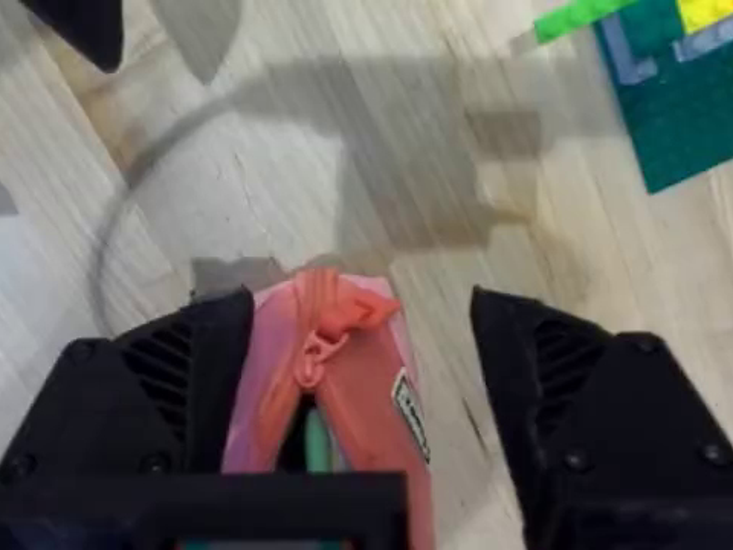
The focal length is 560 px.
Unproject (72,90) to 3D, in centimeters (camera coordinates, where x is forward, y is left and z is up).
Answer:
(22.4, 11.9, 7.5)

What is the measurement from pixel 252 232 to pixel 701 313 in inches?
8.22

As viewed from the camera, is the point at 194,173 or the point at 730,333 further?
the point at 730,333

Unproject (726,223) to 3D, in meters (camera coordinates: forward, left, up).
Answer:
(0.250, -0.159, 0.023)

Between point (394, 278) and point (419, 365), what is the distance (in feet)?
0.145

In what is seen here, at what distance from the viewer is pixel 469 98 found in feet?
0.756

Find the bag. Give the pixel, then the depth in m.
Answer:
[322, 344], 0.197 m

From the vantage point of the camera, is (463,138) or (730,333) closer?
(463,138)

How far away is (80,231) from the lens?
9.44 inches

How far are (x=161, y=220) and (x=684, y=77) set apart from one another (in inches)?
8.88

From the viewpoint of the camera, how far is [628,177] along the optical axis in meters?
0.242

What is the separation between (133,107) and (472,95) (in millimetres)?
139

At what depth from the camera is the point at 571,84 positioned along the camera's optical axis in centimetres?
23.1

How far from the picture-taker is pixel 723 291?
0.259 m

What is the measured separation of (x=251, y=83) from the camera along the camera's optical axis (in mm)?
226

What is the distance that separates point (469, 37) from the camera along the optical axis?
0.734ft

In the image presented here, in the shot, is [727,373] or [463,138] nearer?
[463,138]

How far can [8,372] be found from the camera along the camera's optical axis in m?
0.257
